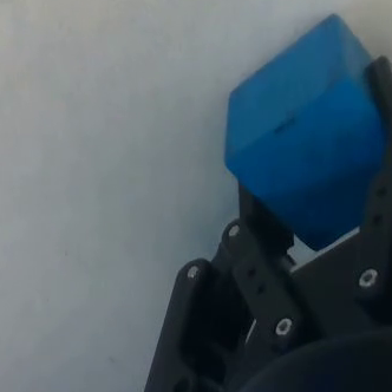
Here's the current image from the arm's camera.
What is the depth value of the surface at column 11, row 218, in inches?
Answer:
12.5in
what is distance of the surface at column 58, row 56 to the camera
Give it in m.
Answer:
0.274m
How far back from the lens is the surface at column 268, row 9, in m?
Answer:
0.258m
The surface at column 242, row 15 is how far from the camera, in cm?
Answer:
26.0cm
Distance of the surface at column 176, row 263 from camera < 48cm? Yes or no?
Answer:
Yes
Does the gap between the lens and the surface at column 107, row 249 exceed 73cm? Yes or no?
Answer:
No
